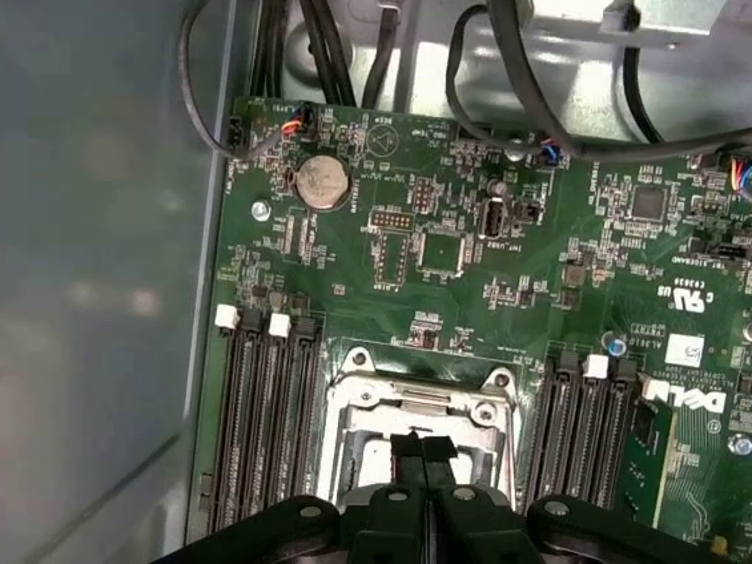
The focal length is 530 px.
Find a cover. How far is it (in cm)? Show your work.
Location: (417, 394)
Endpoints: (325, 424), (519, 436)
Apparent size = sqrt((519 - 325)^2 + (436 - 424)^2) = 194 px
True size ≈ 7.6 cm
Depth = focal length * true size / apparent size = 530 * 7.6 / 194 = 20.8 cm
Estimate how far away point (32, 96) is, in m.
0.110
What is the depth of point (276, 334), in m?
0.193
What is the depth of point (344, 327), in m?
0.208
